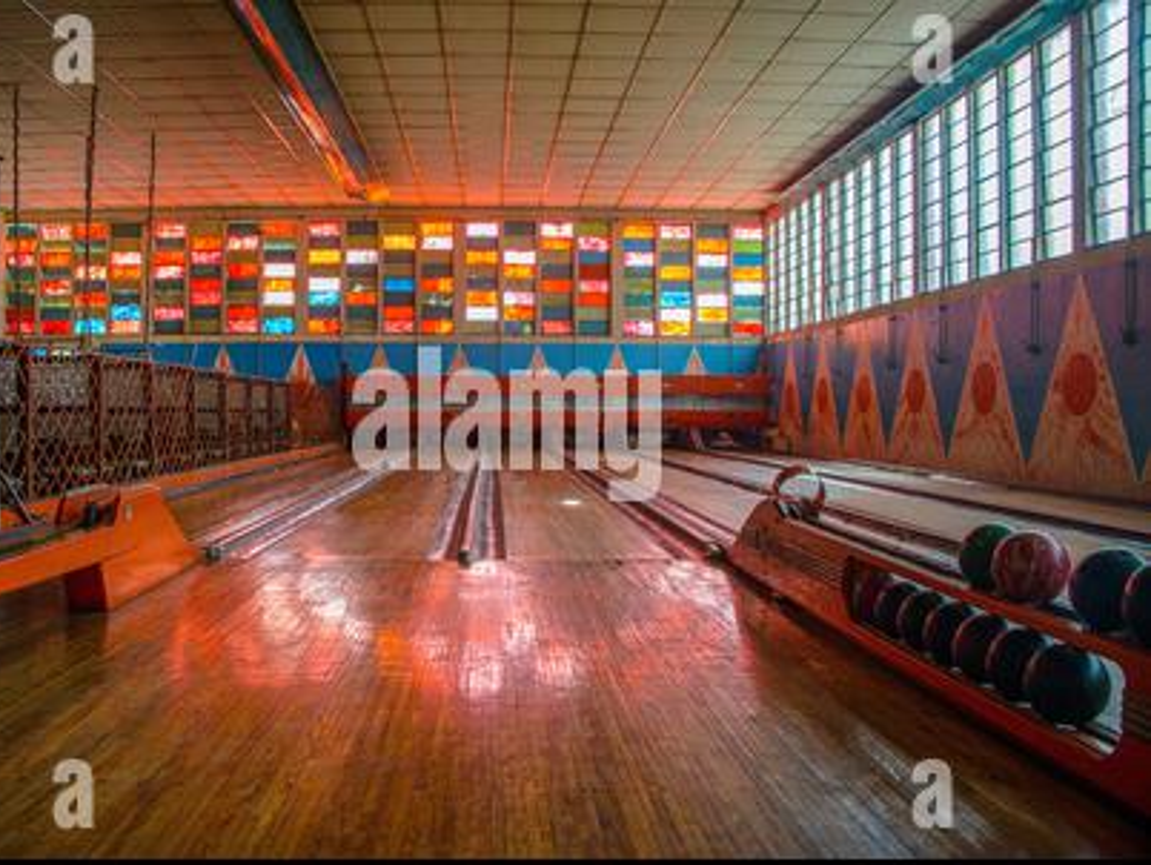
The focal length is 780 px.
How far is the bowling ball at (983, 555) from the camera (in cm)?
288.5
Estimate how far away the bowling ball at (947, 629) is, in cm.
298.8
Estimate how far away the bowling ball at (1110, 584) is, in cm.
235.2
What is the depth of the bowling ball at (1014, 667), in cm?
257.6
